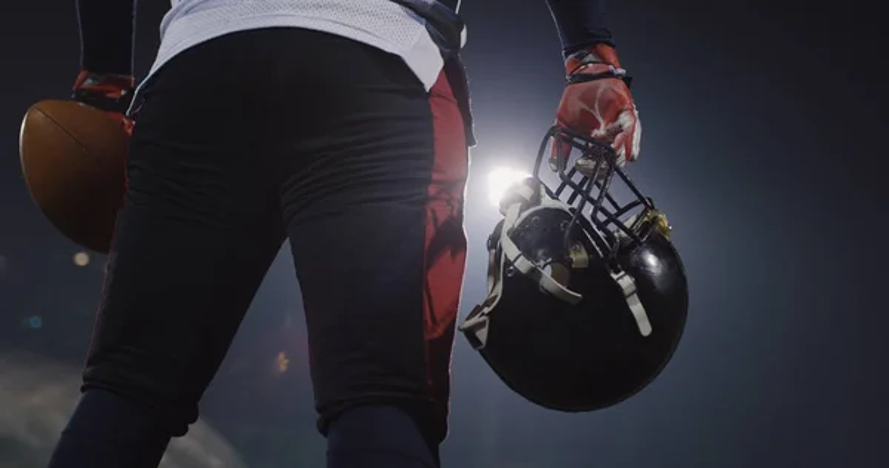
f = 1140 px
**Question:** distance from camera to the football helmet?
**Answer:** 1.32 m

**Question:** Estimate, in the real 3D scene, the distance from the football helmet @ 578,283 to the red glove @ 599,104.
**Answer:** 0.22 m

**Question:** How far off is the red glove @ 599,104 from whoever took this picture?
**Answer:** 1.36 m

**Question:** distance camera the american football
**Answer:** 1.44 m

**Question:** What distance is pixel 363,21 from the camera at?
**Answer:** 1.18 m

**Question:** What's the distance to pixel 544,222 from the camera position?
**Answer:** 1.32 m

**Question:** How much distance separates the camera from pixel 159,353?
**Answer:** 1.18 m

